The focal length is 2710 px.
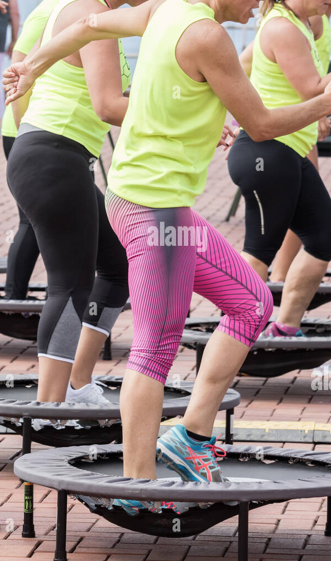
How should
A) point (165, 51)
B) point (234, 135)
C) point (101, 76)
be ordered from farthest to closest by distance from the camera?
point (234, 135) → point (101, 76) → point (165, 51)

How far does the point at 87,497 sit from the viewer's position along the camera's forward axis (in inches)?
309

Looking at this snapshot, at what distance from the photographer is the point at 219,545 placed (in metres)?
8.28

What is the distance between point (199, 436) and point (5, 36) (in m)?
25.3

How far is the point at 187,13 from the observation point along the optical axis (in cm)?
755

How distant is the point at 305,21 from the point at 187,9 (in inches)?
196

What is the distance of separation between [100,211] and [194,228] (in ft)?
8.85

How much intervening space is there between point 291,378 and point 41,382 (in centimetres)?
422

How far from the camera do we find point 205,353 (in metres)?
8.20

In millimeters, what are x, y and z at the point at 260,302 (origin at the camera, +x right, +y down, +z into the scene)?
(285, 65, 8101)

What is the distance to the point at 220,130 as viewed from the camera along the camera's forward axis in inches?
309

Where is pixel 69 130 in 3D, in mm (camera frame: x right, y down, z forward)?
(-338, -531, 9537)

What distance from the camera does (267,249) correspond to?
12.3 meters

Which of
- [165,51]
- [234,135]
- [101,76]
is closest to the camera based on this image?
[165,51]

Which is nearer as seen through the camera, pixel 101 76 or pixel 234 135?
pixel 101 76

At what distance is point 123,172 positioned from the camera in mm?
7819

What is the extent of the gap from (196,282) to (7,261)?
22.1ft

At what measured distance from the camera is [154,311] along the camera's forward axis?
775cm

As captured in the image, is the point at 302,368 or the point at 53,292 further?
the point at 302,368

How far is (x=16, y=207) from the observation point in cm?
2555

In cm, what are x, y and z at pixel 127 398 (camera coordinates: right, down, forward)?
(-11, 34, 772)

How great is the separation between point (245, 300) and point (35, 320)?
226 inches
